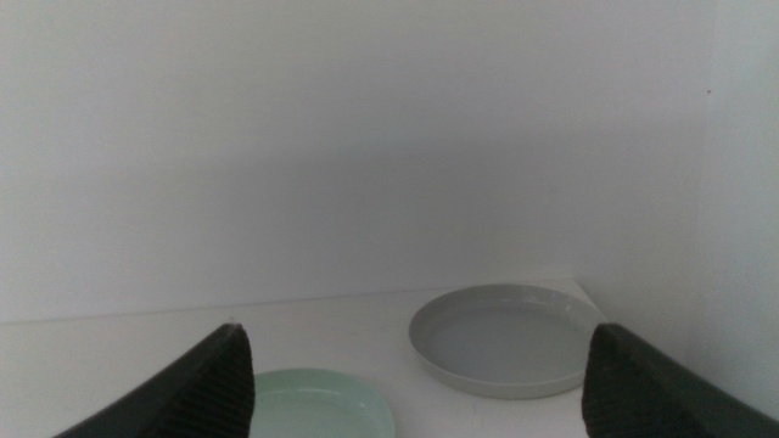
1. how far left right up down to get on the mint green bowl at (319, 403)
6.4 cm left, then 23.3 cm down.
2. Camera-to-grey bowl at (505, 338) range?
54.2 cm.
3. Left/right offset of the grey bowl at (505, 338) with respect to the end effector?
10.9 cm right.
4. Estimate the camera's range to the mint green bowl at (319, 403).
46.6 cm.
